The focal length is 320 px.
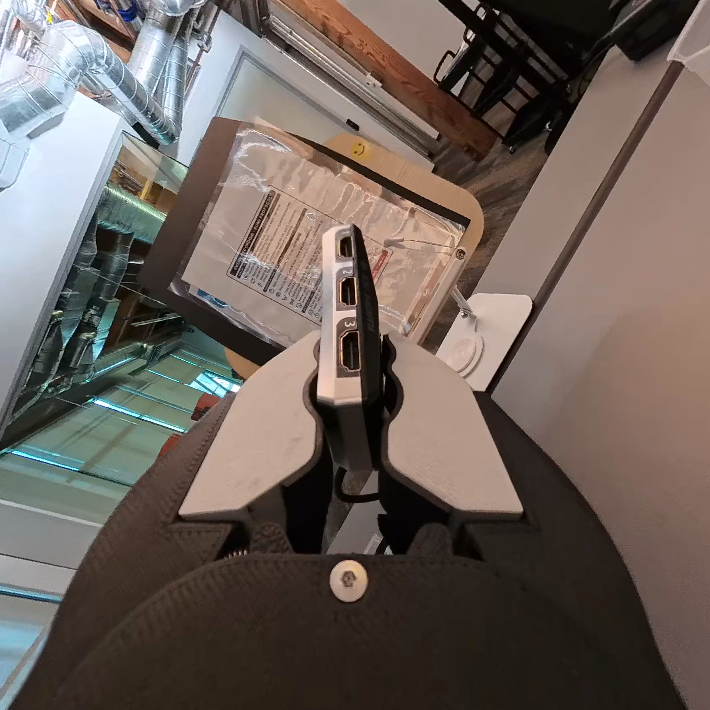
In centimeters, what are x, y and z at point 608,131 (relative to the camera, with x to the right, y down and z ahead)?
(36.2, -31.8, 45.6)

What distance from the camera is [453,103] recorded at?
256.2cm

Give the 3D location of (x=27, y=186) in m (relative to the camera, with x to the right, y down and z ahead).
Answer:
(-2.135, -1.095, 2.136)

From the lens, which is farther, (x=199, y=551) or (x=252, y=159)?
(x=252, y=159)

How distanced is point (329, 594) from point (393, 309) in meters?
0.37

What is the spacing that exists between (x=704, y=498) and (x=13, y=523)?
145.61 inches

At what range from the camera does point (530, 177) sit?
1.97 metres

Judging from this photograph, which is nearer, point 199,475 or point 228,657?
point 228,657

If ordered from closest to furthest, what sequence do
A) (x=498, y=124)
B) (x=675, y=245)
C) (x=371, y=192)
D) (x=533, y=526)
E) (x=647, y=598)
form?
(x=533, y=526) < (x=647, y=598) < (x=675, y=245) < (x=371, y=192) < (x=498, y=124)

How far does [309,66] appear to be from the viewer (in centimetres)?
391.1

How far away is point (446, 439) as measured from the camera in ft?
0.26

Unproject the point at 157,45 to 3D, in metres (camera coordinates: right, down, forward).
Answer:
(-1.566, -2.450, 2.592)

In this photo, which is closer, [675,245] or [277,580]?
[277,580]

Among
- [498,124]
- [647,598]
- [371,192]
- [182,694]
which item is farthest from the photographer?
[498,124]

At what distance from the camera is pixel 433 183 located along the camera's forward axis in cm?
39.7

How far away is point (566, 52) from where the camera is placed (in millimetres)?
1869

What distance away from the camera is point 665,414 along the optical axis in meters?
0.25

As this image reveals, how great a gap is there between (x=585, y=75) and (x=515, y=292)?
234.8cm

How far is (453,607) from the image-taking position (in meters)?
0.05

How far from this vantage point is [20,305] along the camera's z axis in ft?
7.41

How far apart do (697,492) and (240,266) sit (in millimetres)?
481

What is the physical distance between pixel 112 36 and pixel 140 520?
470.1cm

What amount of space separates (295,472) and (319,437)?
0.01m
